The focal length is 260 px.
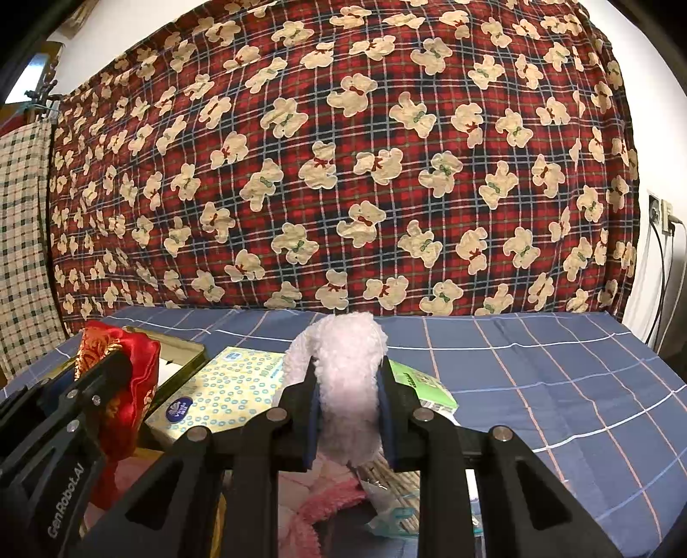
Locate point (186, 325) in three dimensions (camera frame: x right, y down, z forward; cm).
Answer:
(-29.2, 5.4, 41.8)

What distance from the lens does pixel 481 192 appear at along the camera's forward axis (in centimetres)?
36.2

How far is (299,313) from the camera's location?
17.69 inches

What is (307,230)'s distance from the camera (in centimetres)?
40.3

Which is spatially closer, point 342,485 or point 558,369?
point 342,485

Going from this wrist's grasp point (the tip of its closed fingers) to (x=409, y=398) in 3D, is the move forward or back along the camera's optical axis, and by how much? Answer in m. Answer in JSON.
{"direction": "back", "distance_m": 0.046}

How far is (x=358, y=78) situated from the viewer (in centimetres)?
29.8

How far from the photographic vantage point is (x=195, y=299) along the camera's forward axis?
0.481 m

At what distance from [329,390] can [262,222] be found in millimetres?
372

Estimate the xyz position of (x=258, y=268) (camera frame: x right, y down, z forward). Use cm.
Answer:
(-15.2, -4.7, 43.5)

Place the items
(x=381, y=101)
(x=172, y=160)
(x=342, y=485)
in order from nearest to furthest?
(x=342, y=485) < (x=381, y=101) < (x=172, y=160)

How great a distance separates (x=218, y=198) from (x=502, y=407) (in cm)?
49.6

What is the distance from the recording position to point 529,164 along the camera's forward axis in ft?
1.064

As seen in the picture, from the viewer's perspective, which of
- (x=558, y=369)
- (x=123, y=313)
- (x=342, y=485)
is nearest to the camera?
(x=342, y=485)

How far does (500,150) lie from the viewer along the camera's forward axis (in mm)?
331

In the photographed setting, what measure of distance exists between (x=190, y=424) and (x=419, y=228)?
1.275ft

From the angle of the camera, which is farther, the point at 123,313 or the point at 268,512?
the point at 123,313

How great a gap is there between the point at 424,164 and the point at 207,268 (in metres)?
0.415

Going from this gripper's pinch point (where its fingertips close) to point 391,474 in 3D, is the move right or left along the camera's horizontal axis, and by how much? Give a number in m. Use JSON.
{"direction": "right", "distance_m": 0.027}

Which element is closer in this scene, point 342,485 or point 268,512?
point 268,512

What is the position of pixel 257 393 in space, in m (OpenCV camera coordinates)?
(-0.067, 0.074, 0.181)

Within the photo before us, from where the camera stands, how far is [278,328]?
40.8 centimetres

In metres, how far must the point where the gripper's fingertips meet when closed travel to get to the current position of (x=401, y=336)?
0.259

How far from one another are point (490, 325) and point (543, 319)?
12.0 centimetres

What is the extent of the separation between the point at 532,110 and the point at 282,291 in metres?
0.565

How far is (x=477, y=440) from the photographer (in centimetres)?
6.4

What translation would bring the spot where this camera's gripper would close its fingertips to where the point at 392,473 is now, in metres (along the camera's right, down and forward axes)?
(0.028, 0.076, 0.010)
